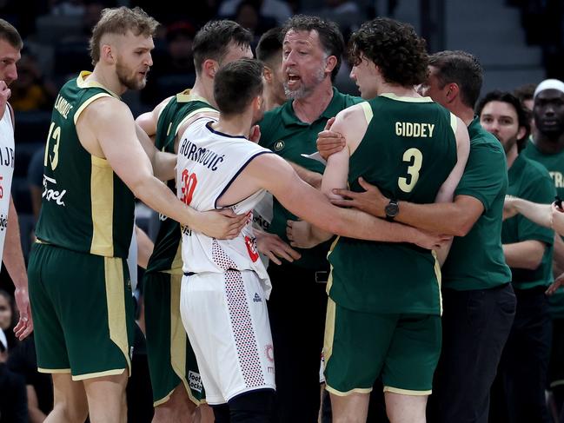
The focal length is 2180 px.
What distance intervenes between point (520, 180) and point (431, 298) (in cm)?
432

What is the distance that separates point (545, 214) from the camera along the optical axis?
1230 centimetres

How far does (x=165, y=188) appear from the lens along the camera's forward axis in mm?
10234

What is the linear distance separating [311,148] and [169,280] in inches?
39.9

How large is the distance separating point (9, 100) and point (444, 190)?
17041mm

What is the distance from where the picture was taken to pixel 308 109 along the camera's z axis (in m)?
11.7

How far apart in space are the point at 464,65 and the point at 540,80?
16793 millimetres

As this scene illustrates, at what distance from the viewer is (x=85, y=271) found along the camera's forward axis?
10531 mm

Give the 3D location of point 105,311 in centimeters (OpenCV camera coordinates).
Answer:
(-85, 48, 1051)

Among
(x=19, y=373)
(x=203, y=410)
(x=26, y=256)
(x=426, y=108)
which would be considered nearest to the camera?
(x=426, y=108)

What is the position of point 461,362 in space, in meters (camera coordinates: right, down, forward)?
(0.87, 0.74, 10.59)

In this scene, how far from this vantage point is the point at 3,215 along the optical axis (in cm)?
1153

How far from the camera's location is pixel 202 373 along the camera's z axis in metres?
10.2

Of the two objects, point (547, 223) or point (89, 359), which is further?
point (547, 223)

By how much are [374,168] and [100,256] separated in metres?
1.57

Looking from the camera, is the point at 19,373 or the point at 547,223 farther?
the point at 19,373

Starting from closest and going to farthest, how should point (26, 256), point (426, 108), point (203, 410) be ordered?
point (426, 108), point (203, 410), point (26, 256)

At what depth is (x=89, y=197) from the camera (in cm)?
1057

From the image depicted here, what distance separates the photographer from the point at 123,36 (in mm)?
10727

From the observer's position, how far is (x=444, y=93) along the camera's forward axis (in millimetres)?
10906

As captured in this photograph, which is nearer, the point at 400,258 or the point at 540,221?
the point at 400,258

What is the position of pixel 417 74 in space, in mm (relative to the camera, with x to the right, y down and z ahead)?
(618, -626, 9937)

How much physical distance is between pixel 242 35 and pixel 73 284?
2013mm
